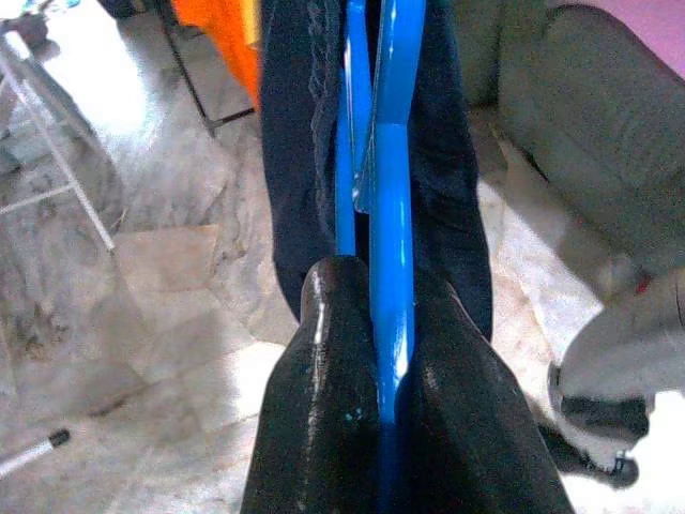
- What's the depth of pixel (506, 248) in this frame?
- Approximately 1.000 m
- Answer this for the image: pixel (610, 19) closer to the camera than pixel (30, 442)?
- Yes
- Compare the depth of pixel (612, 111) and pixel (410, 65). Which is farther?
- Pixel (612, 111)
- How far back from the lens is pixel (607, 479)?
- Approximately 0.725 m
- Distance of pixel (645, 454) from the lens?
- Approximately 0.737 m
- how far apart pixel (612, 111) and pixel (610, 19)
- Approximately 0.146 m
